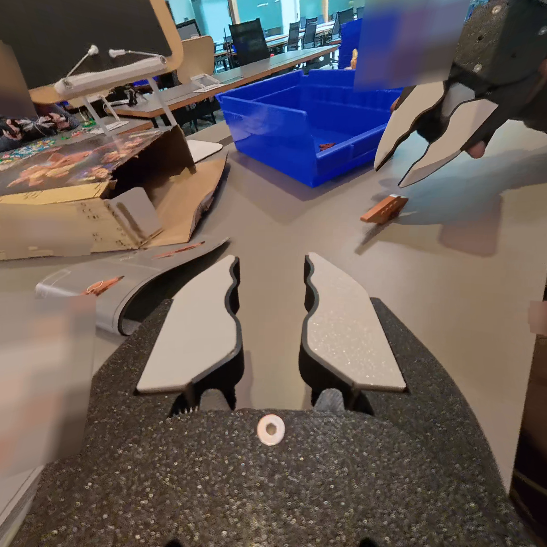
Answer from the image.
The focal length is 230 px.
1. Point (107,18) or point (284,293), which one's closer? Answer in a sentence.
Between point (284,293) and point (107,18), the one closer to the camera is point (284,293).
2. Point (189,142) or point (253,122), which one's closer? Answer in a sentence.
Between point (253,122) and point (189,142), the one closer to the camera is point (253,122).
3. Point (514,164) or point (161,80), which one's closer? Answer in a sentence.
Between point (161,80) and point (514,164), the one closer to the camera is point (514,164).
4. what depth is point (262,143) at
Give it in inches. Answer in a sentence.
The distance from the camera to point (262,143) is 15.6 inches.
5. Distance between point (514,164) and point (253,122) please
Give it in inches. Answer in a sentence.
The distance separating point (514,164) and point (253,122) is roughly 15.1 inches.
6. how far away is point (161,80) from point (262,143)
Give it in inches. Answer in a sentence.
Taking depth into account, point (262,143) and point (161,80) are 142.8 inches apart.
